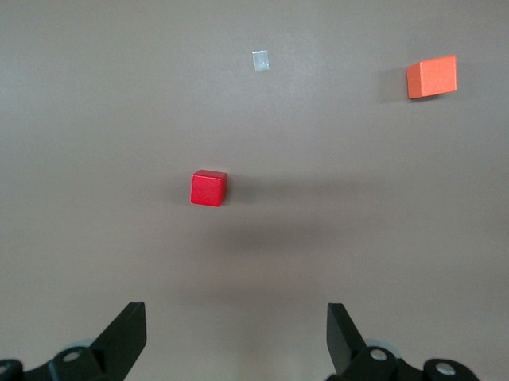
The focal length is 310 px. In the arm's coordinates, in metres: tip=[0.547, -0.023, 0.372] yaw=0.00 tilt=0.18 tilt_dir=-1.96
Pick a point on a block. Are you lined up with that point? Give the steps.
Block: pixel (430, 77)
Going straight down, the gripper lands at: (266, 174)
Gap right in the image ≈ 0.240 m
Gap up in the image ≈ 0.149 m
Image right, in the arm's axes = (cos(yaw), sin(yaw)) = (cos(0.00), sin(0.00)) = (1.000, 0.000)
Image up, in the arm's axes = (-sin(yaw), cos(yaw)) = (0.000, 1.000)
Move = gap right × image right + gap up × image up = 0.240 × (1.000, 0.000) + 0.149 × (0.000, 1.000) = (0.240, 0.149) m
Target = tip + move = (0.547, -0.023) + (0.240, 0.149) = (0.787, 0.126) m
Distance to move = √(0.240² + 0.149²) = 0.282 m
Lined up (within 0.02 m)? 0.282 ≥ 0.02, so no
